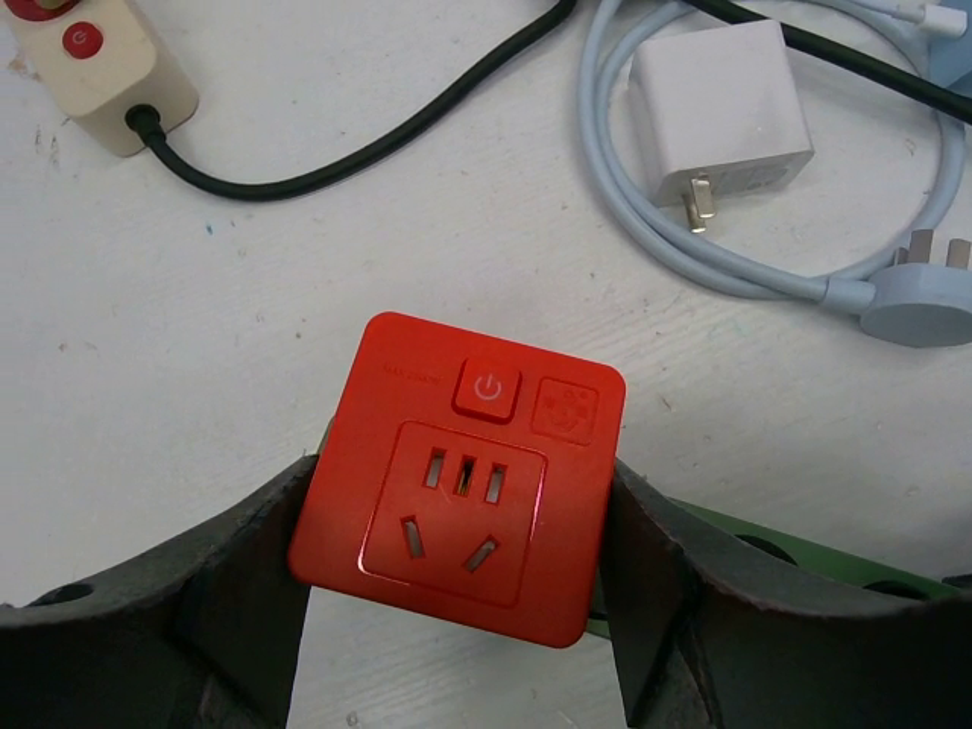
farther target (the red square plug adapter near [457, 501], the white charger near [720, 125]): white charger
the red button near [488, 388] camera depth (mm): 122
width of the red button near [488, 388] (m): 0.012
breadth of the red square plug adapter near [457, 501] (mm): 58
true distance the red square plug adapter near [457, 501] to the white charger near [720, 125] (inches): 6.8
